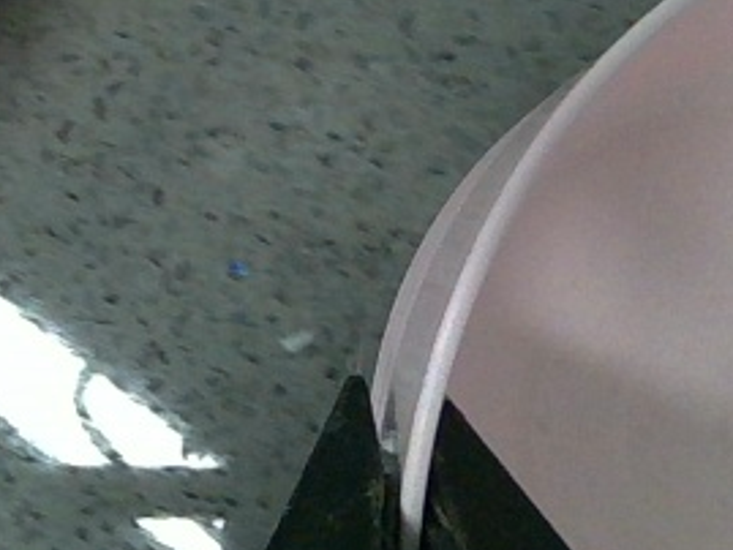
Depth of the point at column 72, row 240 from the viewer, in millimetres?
155
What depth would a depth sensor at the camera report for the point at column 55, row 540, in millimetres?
156
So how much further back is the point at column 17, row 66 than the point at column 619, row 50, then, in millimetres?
67
